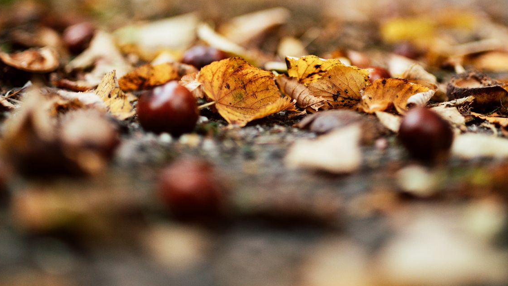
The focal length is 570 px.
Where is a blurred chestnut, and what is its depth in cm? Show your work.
Pixel: (190, 189)
Opposite edges: (164, 169), (218, 213)
Span in the image = sqrt((218 - 164)^2 + (213 - 169)^2) = 70 px
Real span: about 3.0 cm
Depth = focal length * real span / span in the image = 570 * 3.0 / 70 = 24.4 cm
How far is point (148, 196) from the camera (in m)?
0.255
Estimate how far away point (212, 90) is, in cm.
34.5
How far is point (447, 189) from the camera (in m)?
0.268
